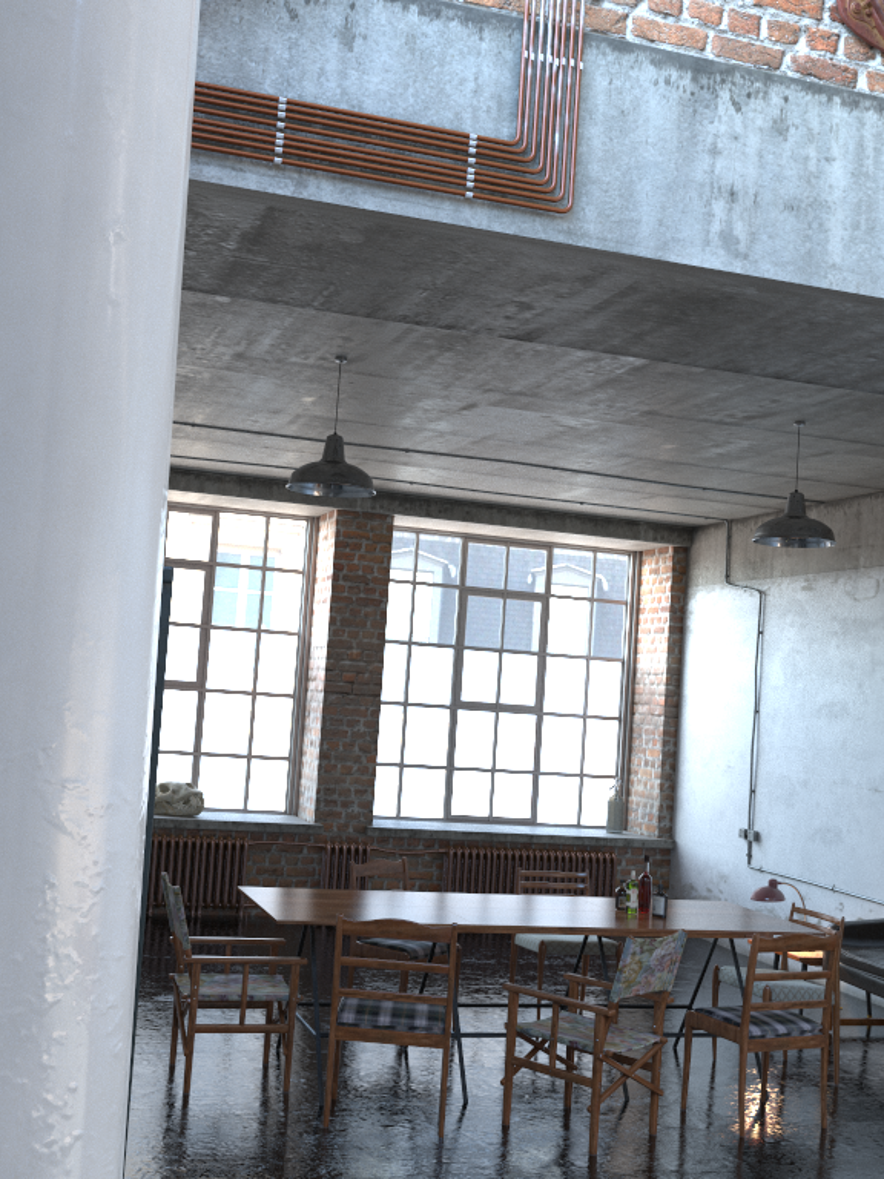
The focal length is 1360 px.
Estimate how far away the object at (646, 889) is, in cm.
783.0
